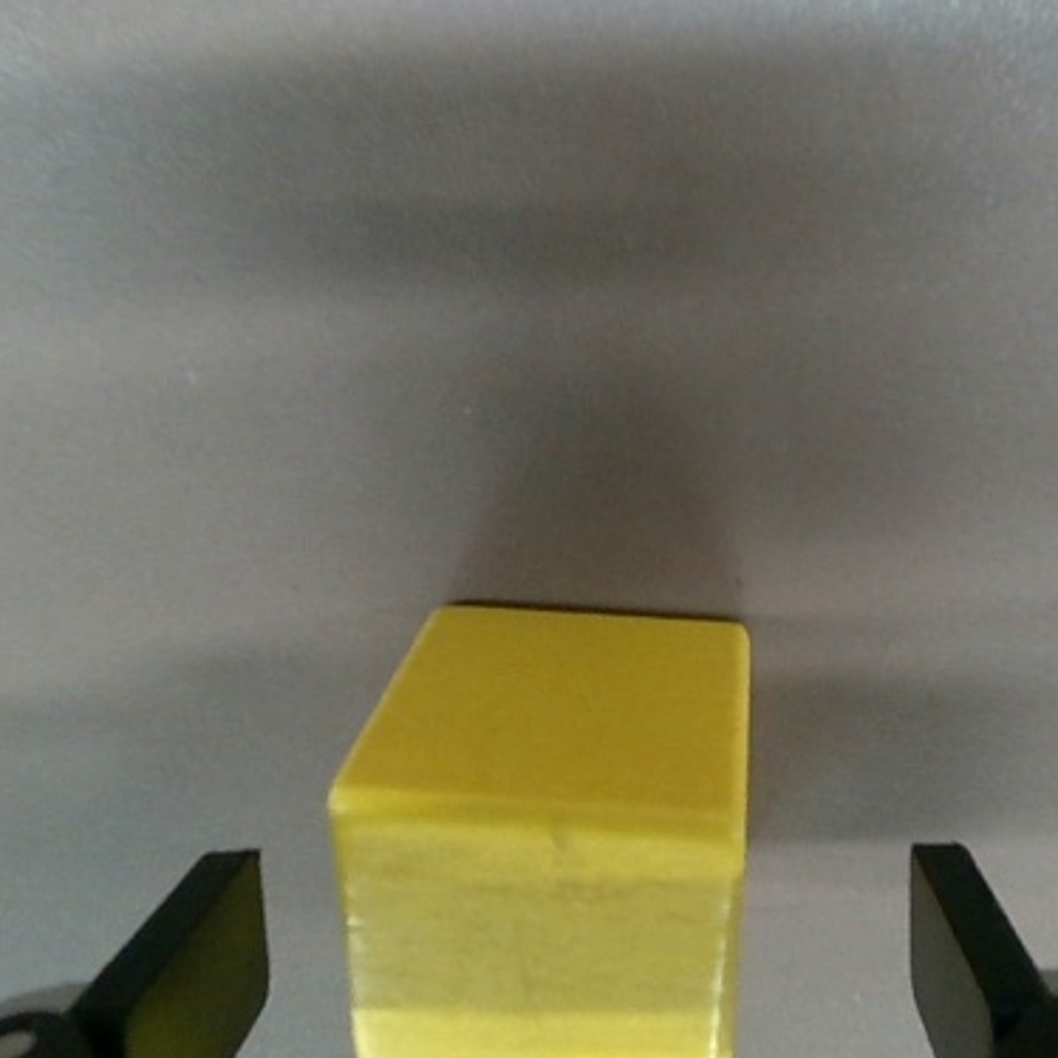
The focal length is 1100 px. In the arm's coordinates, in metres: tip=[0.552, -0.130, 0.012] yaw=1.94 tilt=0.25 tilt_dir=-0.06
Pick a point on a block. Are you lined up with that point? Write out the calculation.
Block: at (553, 900)
Where the gripper would land: (588, 866)
Offset right in the image ≈ 0.000 m
Offset up in the image ≈ 0.017 m (measured parallel to the ground, though from here the point appears below the landing spot)
Image right, in the arm's axes = (cos(yaw), sin(yaw)) = (cos(1.94), sin(1.94)) = (-0.361, 0.933)
Image up, in the arm's axes = (-sin(yaw), cos(yaw)) = (-0.933, -0.361)
Move = offset right · image right + offset up · image up = 0.000 · (-0.361, 0.933) + 0.017 · (-0.933, -0.361) = (-0.016, -0.006) m
Goal = tip + move = (0.552, -0.130) + (-0.016, -0.006) = (0.536, -0.136) m
Distance to move = √((-0.016)² + (-0.006)²) = 0.017 m
Lined up (within 0.02 m)? 0.017 < 0.02, so yes
